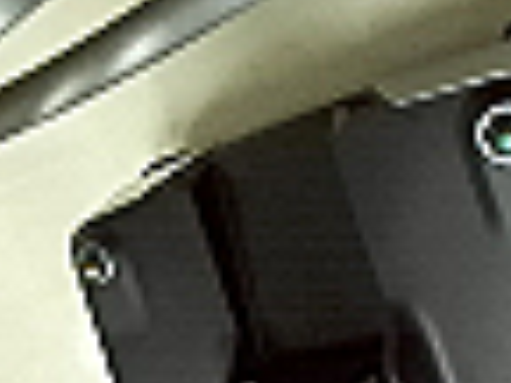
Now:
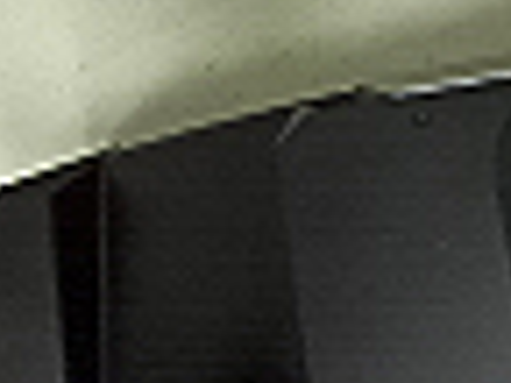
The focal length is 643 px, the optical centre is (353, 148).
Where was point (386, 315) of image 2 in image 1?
[410, 228]
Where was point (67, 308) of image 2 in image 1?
[216, 255]
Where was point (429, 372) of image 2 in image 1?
[438, 254]
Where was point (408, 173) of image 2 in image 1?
[409, 149]
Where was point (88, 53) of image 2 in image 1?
[156, 71]
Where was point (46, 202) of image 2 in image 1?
[188, 194]
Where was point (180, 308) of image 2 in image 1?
[285, 244]
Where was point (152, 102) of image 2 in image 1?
[213, 101]
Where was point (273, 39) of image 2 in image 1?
[296, 43]
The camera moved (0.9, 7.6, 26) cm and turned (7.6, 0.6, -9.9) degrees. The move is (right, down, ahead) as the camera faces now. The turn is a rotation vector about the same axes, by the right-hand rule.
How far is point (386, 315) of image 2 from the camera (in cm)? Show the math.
Same point in image 1: (410, 228)
Lens distortion: small
With the camera's turn undone = (410, 228) rotated by (-7.6, -0.6, 9.9) degrees = (382, 324)
Parallax in y = 324 - 315 = 9 px, too small to triangulate
Depth ≈ 34.5 cm
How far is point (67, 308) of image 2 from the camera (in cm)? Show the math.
Same point in image 1: (216, 255)
Lens distortion: small
With the camera's turn undone = (216, 255) rotated by (-7.6, -0.6, 9.9) degrees = (180, 318)
Parallax in x = 180 - 67 = 113 px
Pixels from centre = 180 - 353 = -173 px
Depth = (focal length · move right - pixels from centre · move ahead) / parallax = (643 · 0.9 - (-173) · 26) / 113 = (578.7 - (-4498)) / 113 = 5076.7 / 113 = 44.9 cm
